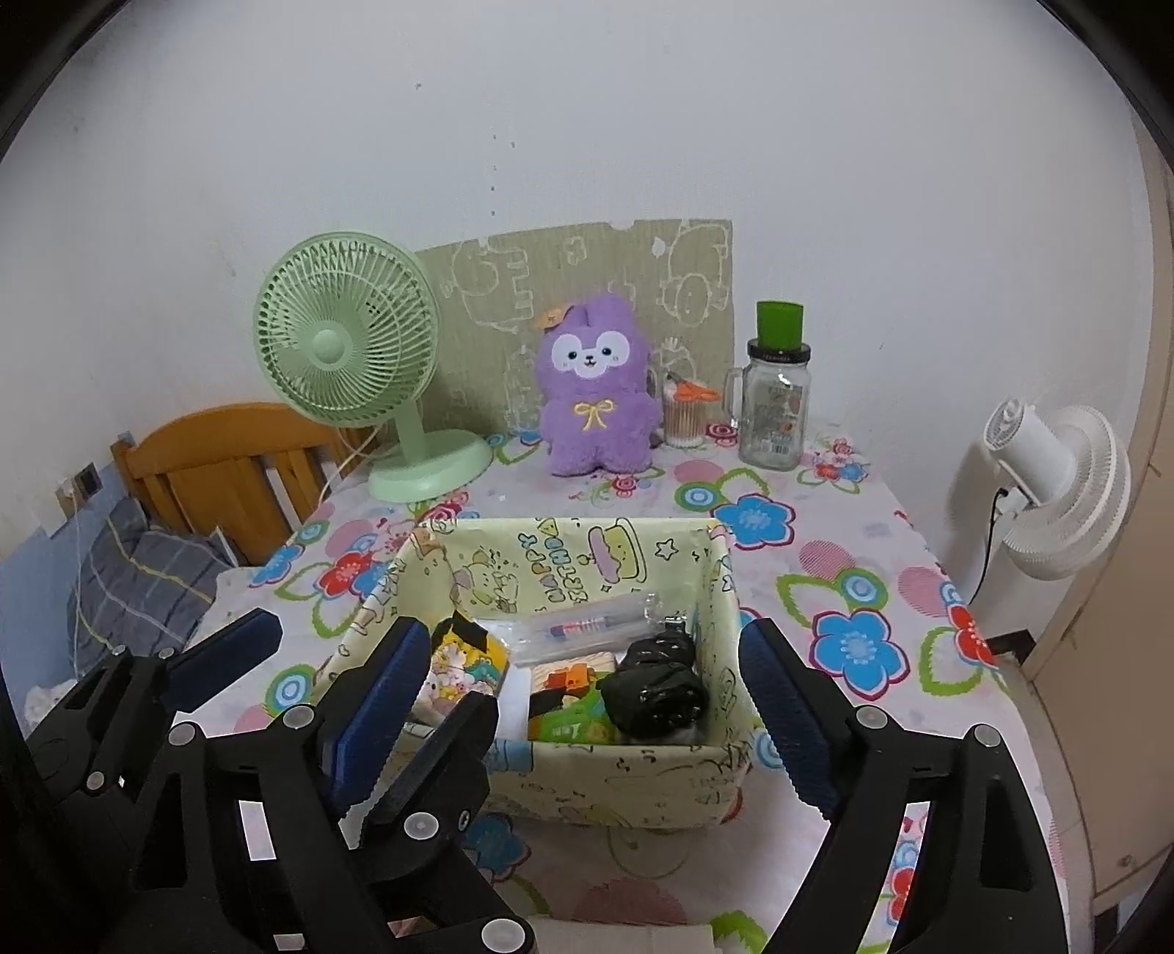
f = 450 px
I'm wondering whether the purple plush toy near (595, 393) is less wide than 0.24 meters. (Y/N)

Y

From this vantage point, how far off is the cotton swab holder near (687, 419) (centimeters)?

53.3 centimeters

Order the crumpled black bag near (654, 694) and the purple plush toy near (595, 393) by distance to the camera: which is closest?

the crumpled black bag

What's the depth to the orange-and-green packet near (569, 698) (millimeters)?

237 millimeters

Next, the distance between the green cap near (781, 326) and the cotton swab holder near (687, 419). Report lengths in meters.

0.167 meters

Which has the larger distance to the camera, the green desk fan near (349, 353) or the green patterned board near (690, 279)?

the green patterned board

